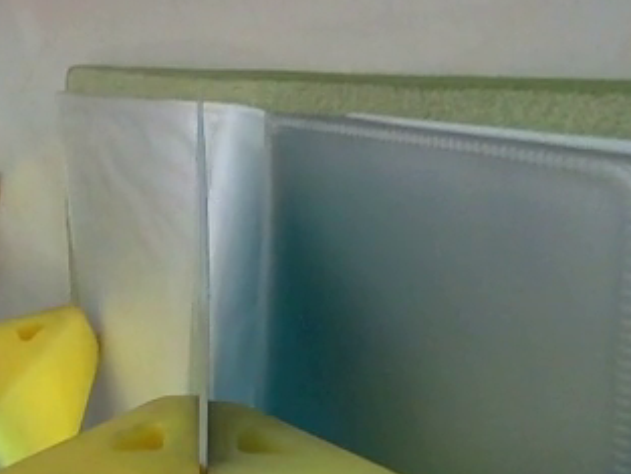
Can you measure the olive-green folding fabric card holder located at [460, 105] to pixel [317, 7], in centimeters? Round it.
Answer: 3 centimeters
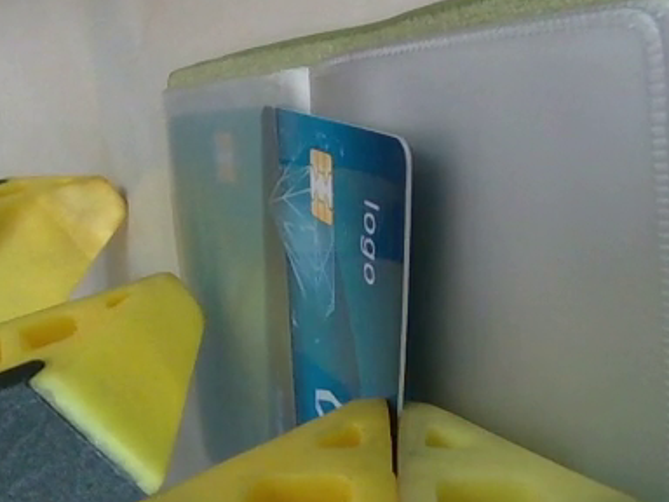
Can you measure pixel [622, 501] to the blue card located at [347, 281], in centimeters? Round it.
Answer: 6 centimeters
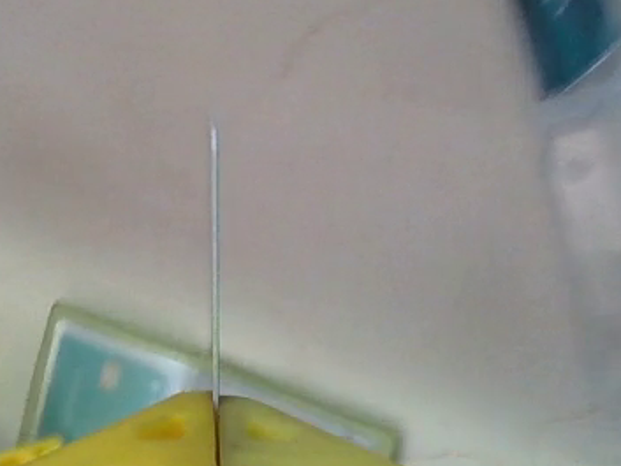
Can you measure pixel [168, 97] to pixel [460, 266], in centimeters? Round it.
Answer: 14 centimeters
